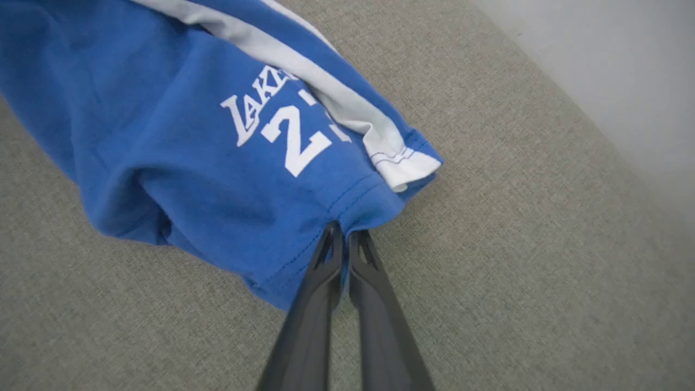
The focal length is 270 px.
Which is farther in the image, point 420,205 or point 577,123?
point 577,123

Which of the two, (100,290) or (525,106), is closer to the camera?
(100,290)

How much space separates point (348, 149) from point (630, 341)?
21.4 centimetres

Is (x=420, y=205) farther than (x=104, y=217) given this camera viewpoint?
Yes

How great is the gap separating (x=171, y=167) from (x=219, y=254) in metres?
0.039

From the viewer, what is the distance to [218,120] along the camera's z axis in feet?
0.384

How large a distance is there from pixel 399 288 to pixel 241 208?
0.293 ft

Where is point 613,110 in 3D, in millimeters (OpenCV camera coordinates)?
(283, -88, 270)

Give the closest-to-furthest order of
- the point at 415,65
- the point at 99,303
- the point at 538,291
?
1. the point at 99,303
2. the point at 538,291
3. the point at 415,65

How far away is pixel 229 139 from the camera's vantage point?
11.6cm

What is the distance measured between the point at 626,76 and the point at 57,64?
1.406ft

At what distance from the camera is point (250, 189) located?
0.112 metres

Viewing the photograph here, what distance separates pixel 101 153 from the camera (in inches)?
4.57

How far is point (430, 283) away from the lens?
0.476 feet

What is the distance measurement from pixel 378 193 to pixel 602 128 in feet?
1.131

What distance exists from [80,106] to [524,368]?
25.7cm

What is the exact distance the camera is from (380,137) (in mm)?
133

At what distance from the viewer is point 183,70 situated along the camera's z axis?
0.119 m

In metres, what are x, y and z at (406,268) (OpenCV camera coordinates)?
(0.033, 0.040, 0.145)

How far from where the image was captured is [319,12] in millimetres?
181

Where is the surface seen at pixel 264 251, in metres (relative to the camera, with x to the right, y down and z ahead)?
(-0.033, 0.023, 0.108)

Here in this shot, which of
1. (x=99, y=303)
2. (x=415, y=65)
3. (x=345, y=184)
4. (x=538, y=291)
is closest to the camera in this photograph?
(x=345, y=184)

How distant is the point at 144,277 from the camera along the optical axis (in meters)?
0.129
